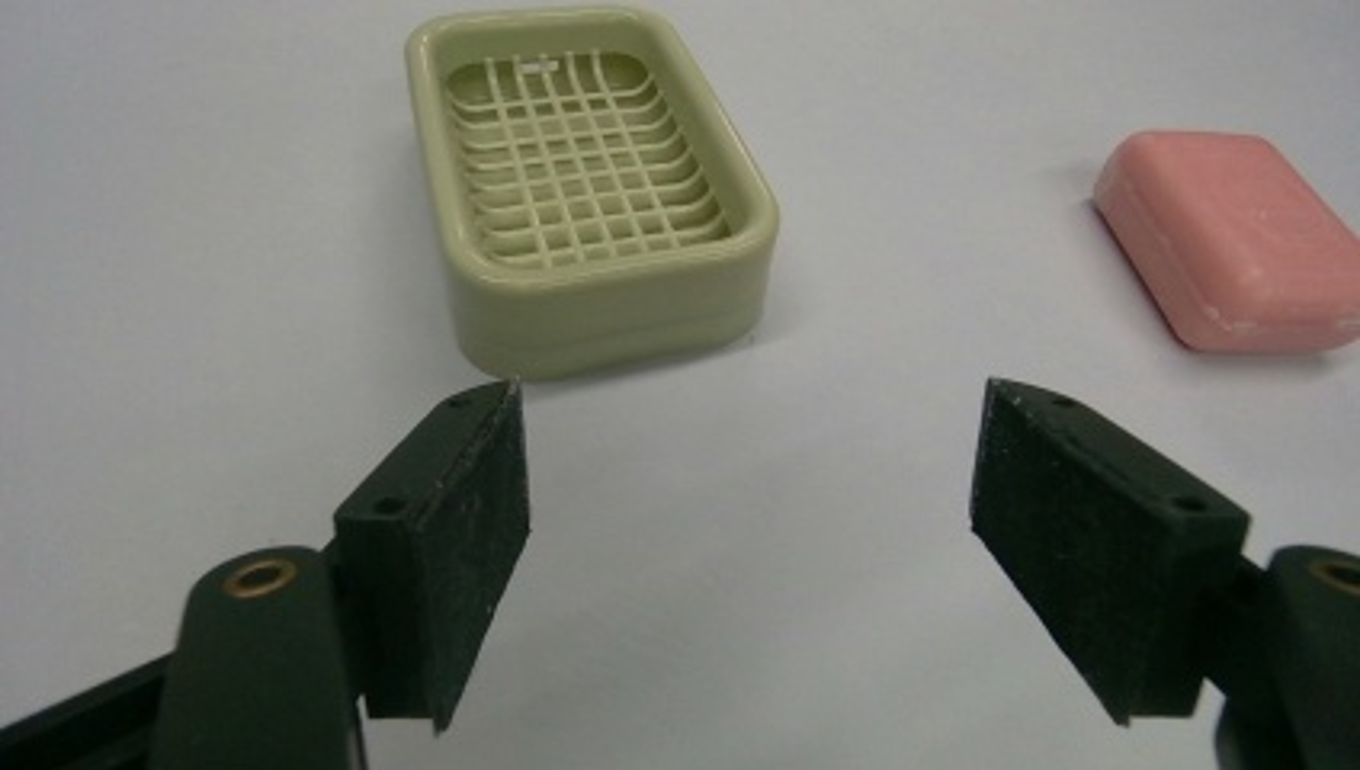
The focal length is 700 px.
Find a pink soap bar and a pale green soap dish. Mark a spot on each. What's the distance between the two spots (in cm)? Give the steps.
Pink soap bar: pixel (1239, 248), depth ≈ 19.7 cm
Pale green soap dish: pixel (607, 210), depth ≈ 20.3 cm
Difference in the image plane ≈ 18.1 cm
Depth difference = 20.3 − 19.7 = 0.6 cm
Total distance = √(difference in the image plane² + depth difference²) = √(18.1² + 0.6²) = 18.1 cm
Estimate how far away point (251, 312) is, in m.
0.18
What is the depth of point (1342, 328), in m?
0.20
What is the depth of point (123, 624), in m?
0.14
